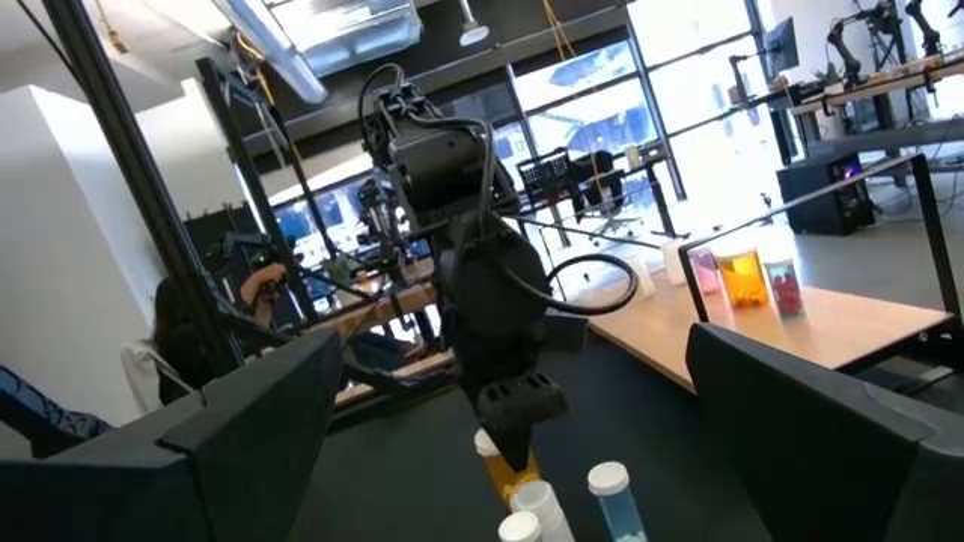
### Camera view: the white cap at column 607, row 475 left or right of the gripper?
Right.

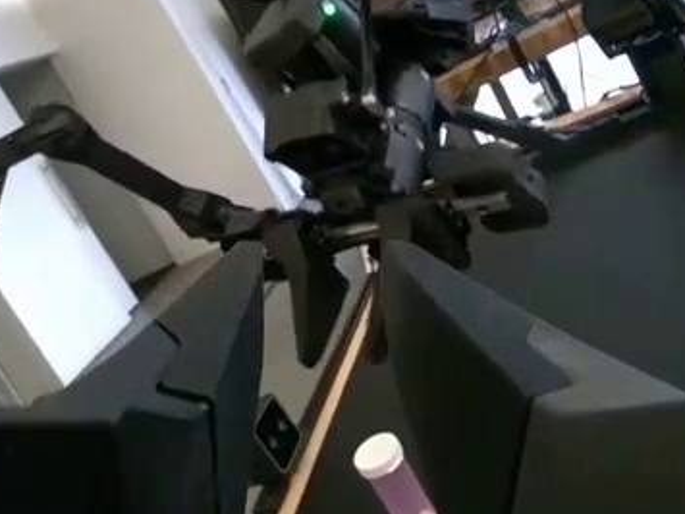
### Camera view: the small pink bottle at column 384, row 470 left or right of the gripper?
Right.

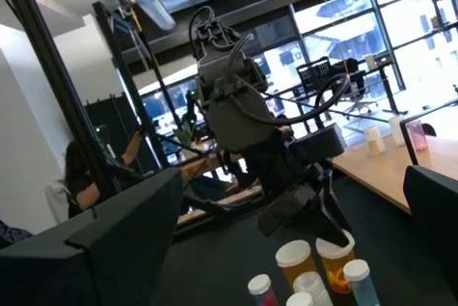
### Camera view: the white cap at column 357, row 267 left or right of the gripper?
Right.

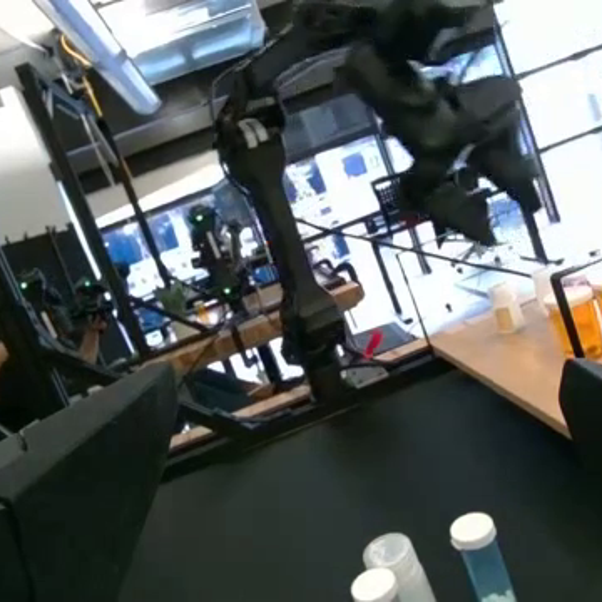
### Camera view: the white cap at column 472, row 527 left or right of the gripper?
Right.

